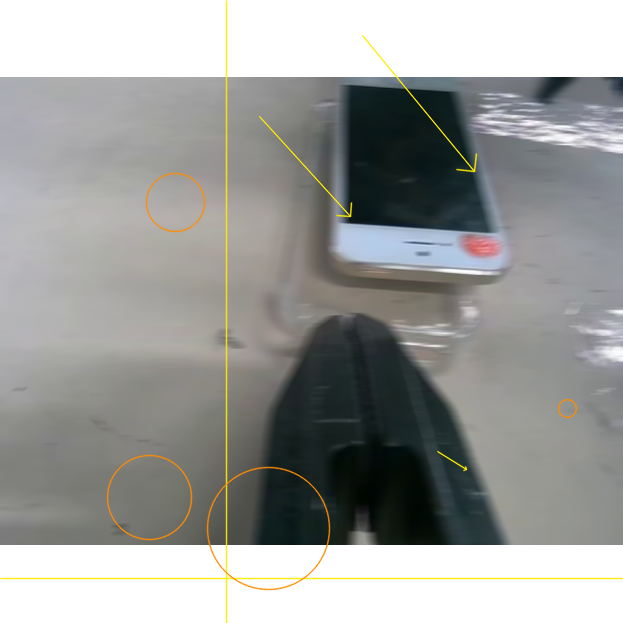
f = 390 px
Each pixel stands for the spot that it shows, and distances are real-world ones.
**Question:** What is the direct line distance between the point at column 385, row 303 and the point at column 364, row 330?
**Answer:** That's roughly 4.2 cm.

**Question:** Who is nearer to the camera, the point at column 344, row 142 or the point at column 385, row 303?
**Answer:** Pretty sure it's the point at column 385, row 303.

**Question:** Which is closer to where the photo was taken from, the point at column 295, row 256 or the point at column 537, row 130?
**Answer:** The point at column 295, row 256 is nearer the lens.

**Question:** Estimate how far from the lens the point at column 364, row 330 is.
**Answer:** The point at column 364, row 330 sits about 8.7 cm away.

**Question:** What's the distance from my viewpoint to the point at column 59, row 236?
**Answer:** Looks like 13.3 cm.

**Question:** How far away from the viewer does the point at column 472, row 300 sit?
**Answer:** I'd estimate 13.0 cm.

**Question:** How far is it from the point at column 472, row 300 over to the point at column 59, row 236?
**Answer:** About 14.4 cm.

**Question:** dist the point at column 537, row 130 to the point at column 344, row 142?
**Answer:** approx 11.2 cm

